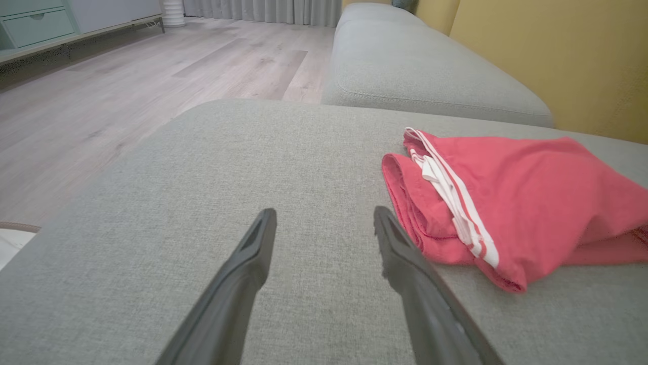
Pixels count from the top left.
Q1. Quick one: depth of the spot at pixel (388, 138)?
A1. 12 inches

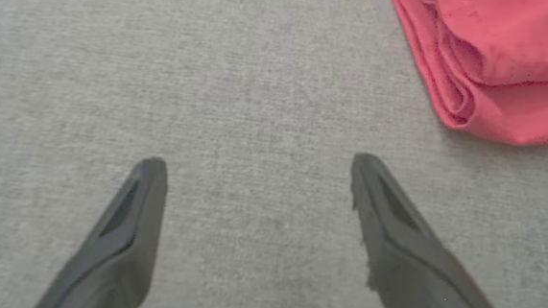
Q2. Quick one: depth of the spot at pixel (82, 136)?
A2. 6 inches

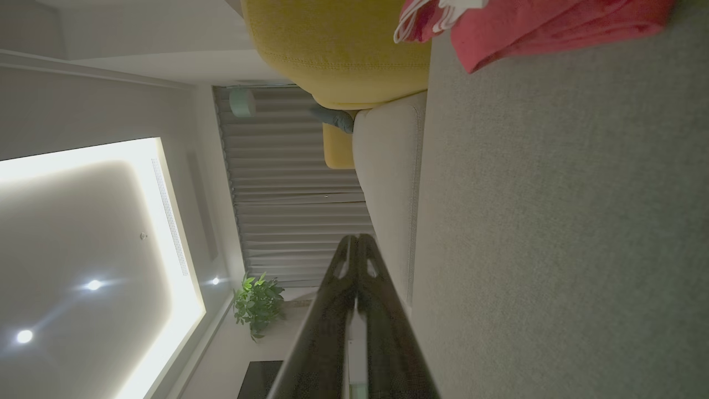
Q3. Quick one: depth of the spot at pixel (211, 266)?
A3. 153 inches

